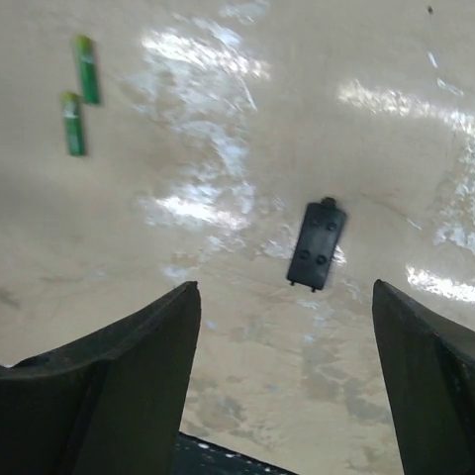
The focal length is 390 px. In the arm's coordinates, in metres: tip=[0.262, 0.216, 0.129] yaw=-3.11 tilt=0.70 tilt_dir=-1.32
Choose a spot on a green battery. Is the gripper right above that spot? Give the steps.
Green battery: at (84, 47)
Spot straight below the gripper: (319, 236)
Error right in the image ≈ -0.156 m
Error up in the image ≈ 0.125 m
Image right, in the arm's axes = (cos(yaw), sin(yaw)) = (cos(-3.11), sin(-3.11)) = (-1.000, -0.032)
Image up, in the arm's axes = (-sin(yaw), cos(yaw)) = (0.032, -1.000)
Move = error right × image right + error up × image up = -0.156 × (-1.000, -0.032) + 0.125 × (0.032, -1.000) = (0.160, -0.120) m
Target = tip + move = (0.262, 0.216) + (0.160, -0.120) = (0.422, 0.096) m
Distance to move = √(0.160² + (-0.120)²) = 0.200 m
Lined up (within 0.02 m)? 0.200 ≥ 0.02, so no
